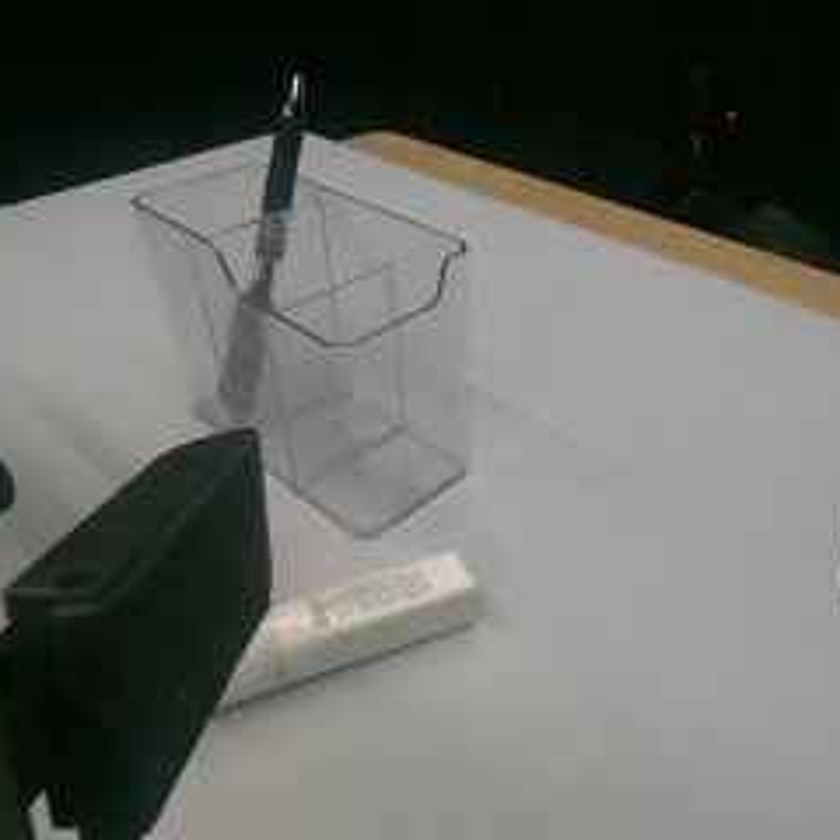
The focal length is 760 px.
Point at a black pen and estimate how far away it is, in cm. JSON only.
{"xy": [246, 330], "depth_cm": 27.0}
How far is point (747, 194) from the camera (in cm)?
204.6
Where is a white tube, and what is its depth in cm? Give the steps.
Position in the image: (334, 628)
Endpoints: (329, 589), (352, 658)
Size in the image = sqrt((352 - 329)^2 + (658 - 589)^2) = 73 px
Actual size ≈ 2.3 cm
Distance = focal length * actual size / size in the image = 760 * 2.3 / 73 = 23.9 cm
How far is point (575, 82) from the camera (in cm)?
154.2
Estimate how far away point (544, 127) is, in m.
1.56
